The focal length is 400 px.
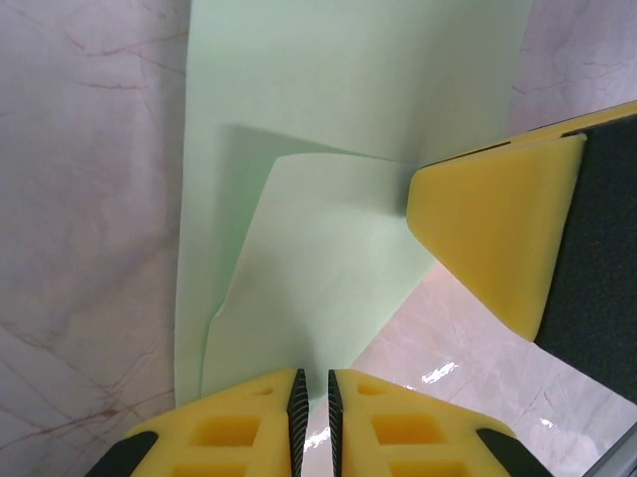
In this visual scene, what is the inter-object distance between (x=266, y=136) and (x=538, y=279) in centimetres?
5.4

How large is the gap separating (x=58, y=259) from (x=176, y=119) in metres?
0.029

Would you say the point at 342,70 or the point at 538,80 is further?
the point at 538,80

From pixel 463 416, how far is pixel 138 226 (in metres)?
0.064

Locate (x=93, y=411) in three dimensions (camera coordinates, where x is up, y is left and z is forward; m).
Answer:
(-0.031, 0.040, 0.068)

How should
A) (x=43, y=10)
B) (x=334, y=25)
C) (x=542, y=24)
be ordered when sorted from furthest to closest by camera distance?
(x=542, y=24), (x=334, y=25), (x=43, y=10)

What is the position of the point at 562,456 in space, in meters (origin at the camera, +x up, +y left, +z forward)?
(-0.113, -0.127, 0.205)

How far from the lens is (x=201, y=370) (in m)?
0.079

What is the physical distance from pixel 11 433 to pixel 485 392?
140mm

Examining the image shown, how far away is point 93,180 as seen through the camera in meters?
0.061

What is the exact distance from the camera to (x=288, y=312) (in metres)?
0.088

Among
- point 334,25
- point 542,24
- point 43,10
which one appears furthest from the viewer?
point 542,24

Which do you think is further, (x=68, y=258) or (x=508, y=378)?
(x=508, y=378)

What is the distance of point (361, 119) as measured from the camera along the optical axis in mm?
87

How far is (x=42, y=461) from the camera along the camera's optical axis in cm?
6.5

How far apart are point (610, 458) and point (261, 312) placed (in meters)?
0.290

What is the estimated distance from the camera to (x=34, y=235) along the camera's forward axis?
5.8cm

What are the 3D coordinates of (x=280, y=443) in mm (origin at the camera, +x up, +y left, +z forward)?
(-32, 6, 61)

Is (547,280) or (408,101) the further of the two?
(408,101)

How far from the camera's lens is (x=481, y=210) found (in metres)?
0.074

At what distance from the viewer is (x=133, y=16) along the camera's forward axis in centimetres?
6.0

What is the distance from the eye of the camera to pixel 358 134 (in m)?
0.088
